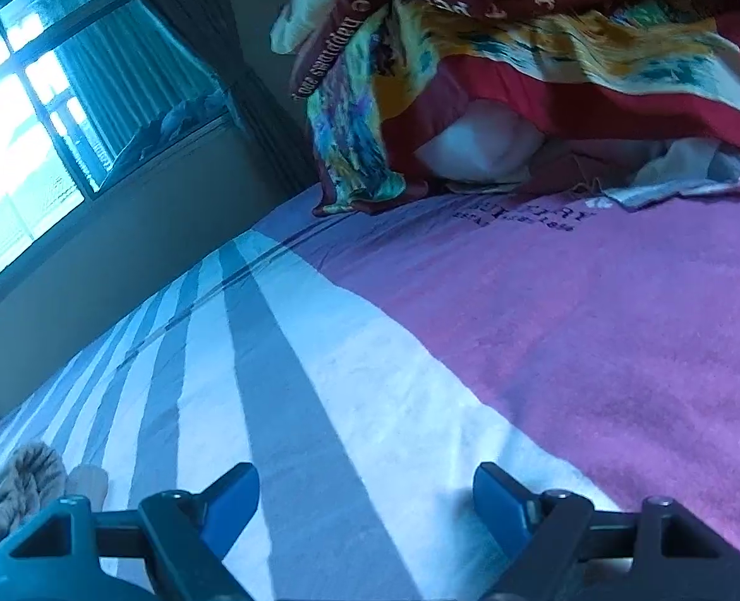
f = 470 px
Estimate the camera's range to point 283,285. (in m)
Approximately 0.521 metres.
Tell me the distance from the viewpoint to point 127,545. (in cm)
Depth: 7.4 centimetres.
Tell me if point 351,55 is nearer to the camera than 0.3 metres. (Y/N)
N
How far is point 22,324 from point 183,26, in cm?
I get 148.1 centimetres.
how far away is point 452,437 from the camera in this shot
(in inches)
About 7.1 inches.
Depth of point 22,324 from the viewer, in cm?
Point 22,324 sits about 168.9 centimetres away.
